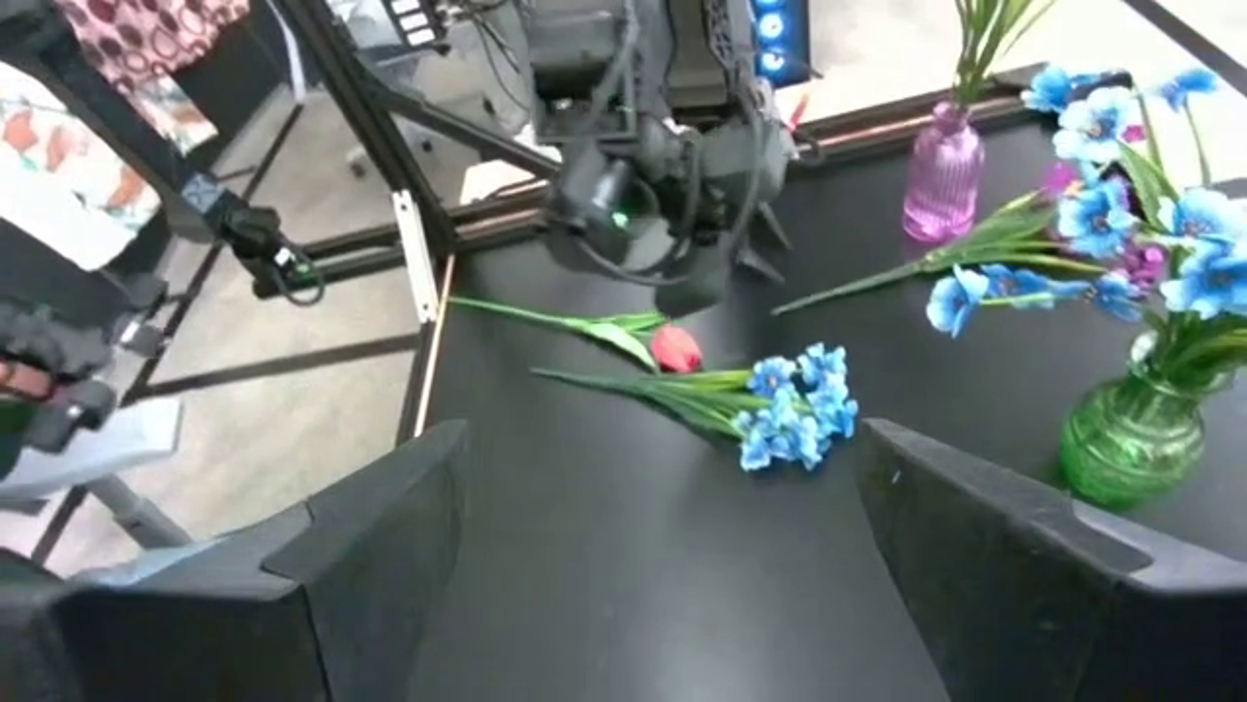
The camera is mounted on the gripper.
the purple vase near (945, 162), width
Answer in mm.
58 mm.
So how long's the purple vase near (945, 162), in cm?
12.7 cm.
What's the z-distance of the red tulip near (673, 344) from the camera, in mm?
589 mm.
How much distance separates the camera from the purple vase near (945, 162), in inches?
21.9 in.
